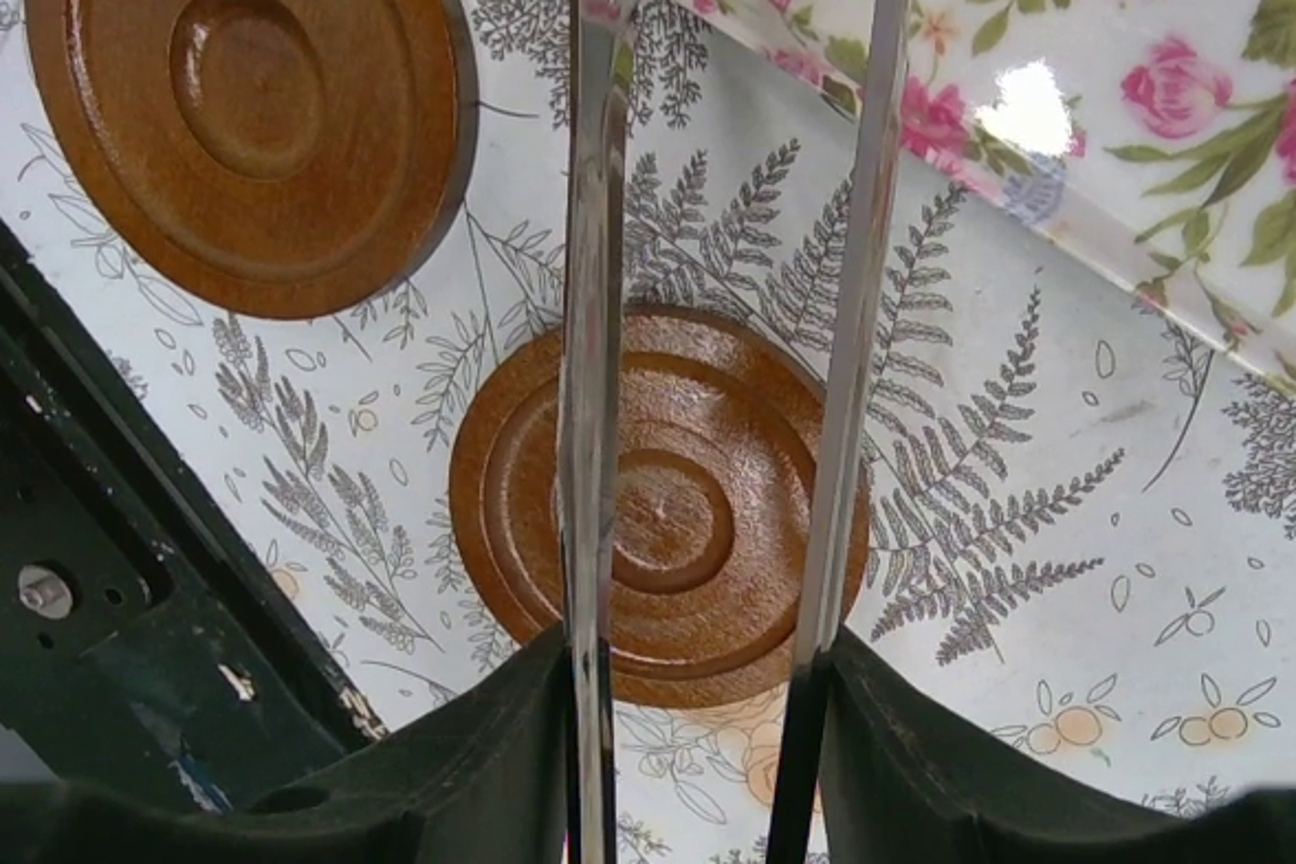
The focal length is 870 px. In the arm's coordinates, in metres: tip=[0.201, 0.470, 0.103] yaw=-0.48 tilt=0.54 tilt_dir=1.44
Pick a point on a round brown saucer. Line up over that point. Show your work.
Round brown saucer: pixel (271, 141)
Spot straight below the gripper: (758, 501)
Error right in the picture ≈ -0.119 m
Error up in the picture ≈ 0.084 m
Picture right, in the arm's axes = (cos(yaw), sin(yaw)) = (cos(-0.48), sin(-0.48)) = (0.887, -0.462)
Picture up, in the arm's axes = (-sin(yaw), cos(yaw)) = (0.462, 0.887)
Move = error right * picture right + error up * picture up = -0.119 * (0.887, -0.462) + 0.084 * (0.462, 0.887) = (-0.067, 0.129) m
Target = tip + move = (0.201, 0.470) + (-0.067, 0.129) = (0.134, 0.599) m
Length of the move = sqrt((-0.067)^2 + 0.129^2) = 0.145 m
Lined up before moving (within 0.02 m)? 0.145 >= 0.02, so no
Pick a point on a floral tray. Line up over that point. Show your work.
Floral tray: pixel (1204, 141)
Spot straight below the gripper: (758, 501)
Error right in the picture ≈ 0.088 m
Error up in the picture ≈ 0.082 m
Picture right, in the arm's axes = (cos(yaw), sin(yaw)) = (cos(-0.48), sin(-0.48)) = (0.887, -0.462)
Picture up, in the arm's axes = (-sin(yaw), cos(yaw)) = (0.462, 0.887)
Move = error right * picture right + error up * picture up = 0.088 * (0.887, -0.462) + 0.082 * (0.462, 0.887) = (0.116, 0.032) m
Target = tip + move = (0.201, 0.470) + (0.116, 0.032) = (0.317, 0.502) m
Length of the move = sqrt(0.116^2 + 0.032^2) = 0.120 m
Lined up before moving (within 0.02 m)? 0.120 >= 0.02, so no
